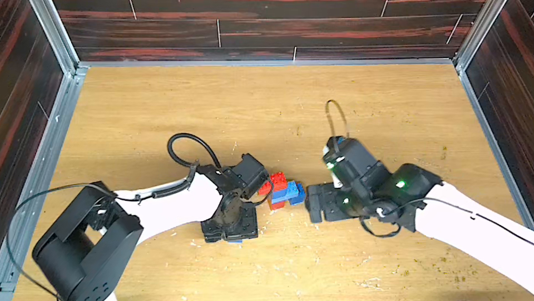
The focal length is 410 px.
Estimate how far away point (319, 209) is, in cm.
72.9
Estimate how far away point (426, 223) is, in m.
0.528
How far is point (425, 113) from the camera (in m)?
1.110
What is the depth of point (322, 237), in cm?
90.1
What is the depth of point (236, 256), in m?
0.872
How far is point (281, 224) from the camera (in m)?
0.913
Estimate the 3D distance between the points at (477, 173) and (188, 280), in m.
0.729
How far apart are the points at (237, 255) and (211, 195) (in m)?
0.323
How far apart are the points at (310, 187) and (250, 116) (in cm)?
39.9
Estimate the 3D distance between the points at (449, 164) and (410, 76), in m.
0.294
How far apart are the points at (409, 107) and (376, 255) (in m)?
0.435
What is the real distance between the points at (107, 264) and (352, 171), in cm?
36.4
